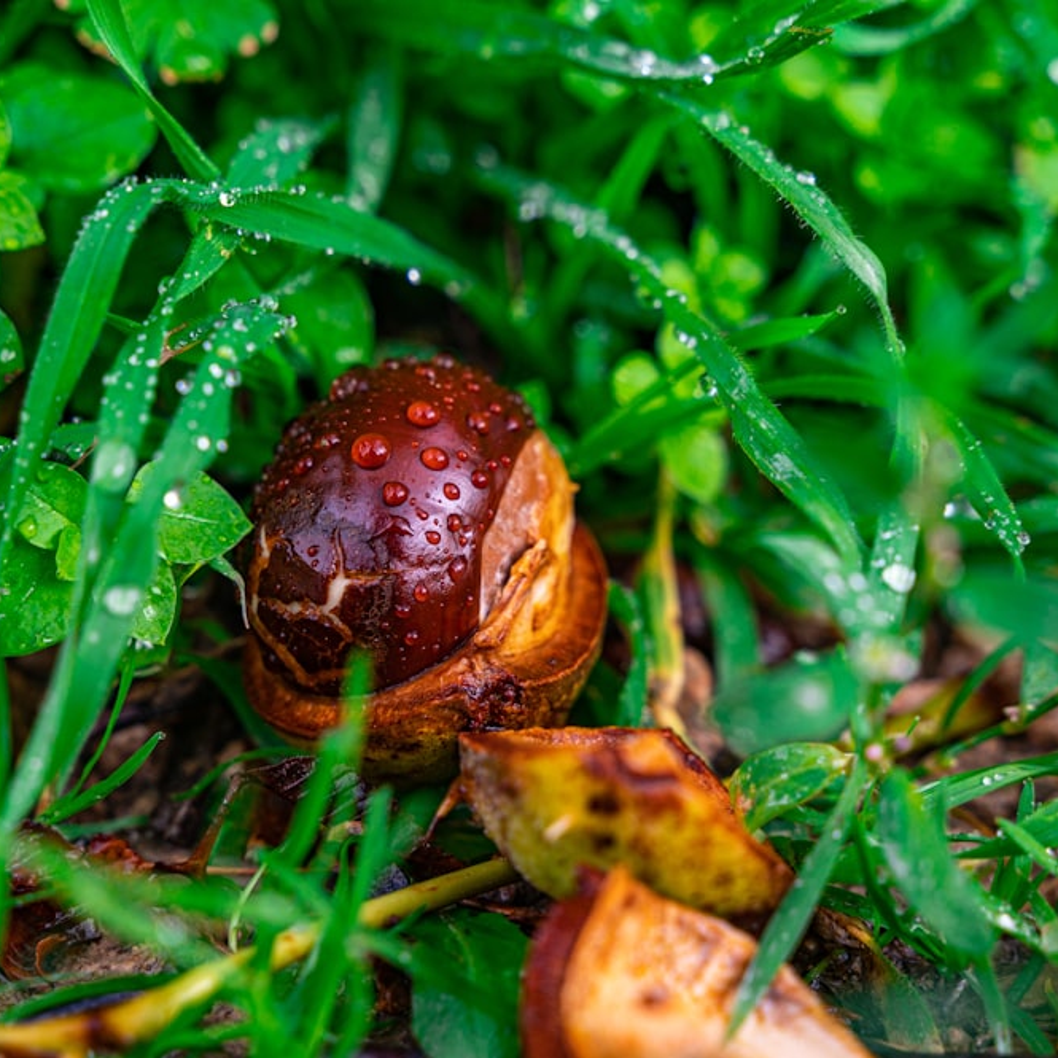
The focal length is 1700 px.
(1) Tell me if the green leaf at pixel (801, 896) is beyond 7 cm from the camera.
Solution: Yes.
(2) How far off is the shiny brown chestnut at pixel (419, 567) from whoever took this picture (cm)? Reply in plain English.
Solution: Depth: 15.0 cm.
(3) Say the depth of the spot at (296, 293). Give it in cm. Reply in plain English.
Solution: The camera is 18.1 cm from the spot at (296, 293).
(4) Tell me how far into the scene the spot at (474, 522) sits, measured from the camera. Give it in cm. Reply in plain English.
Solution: Around 15.3 cm.
